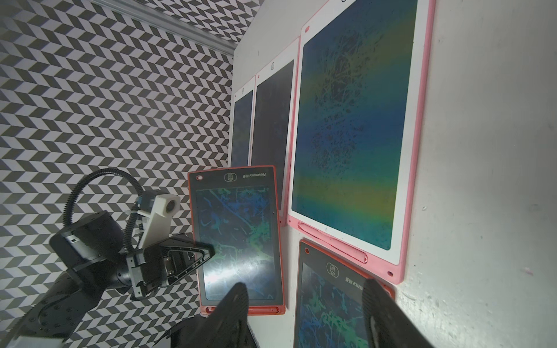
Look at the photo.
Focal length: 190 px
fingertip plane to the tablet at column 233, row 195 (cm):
20.7
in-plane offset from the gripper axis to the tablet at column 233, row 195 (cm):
8.5 to the left, then 7.6 down
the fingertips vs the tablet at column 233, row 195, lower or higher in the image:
lower
